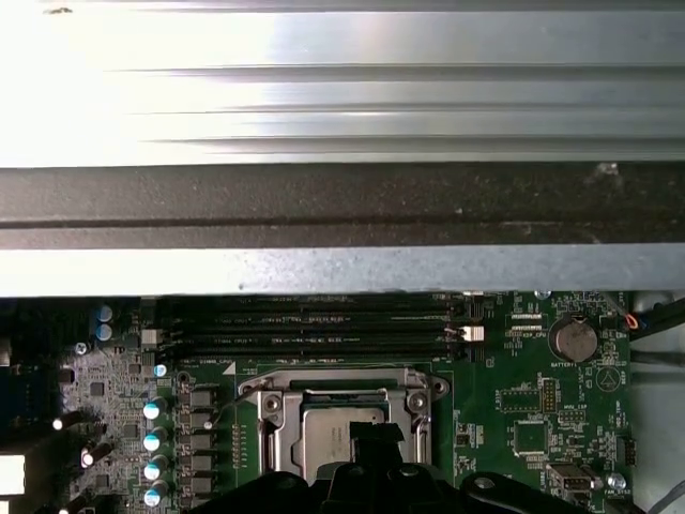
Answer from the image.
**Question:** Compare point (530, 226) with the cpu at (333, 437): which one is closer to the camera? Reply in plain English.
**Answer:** Point (530, 226), I think.

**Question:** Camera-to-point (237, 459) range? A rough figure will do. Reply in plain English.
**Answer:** Approximately 8 inches.

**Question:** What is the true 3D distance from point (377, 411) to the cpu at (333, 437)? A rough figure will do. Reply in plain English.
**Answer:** Close to 1 inch.

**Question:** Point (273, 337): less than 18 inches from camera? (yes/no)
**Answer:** Yes

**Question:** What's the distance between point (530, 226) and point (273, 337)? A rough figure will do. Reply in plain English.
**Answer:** 6 inches or so.

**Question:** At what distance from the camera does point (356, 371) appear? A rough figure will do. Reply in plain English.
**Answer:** 8 inches from the camera.

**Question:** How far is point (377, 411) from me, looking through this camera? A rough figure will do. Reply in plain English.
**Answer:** Close to 8 inches.

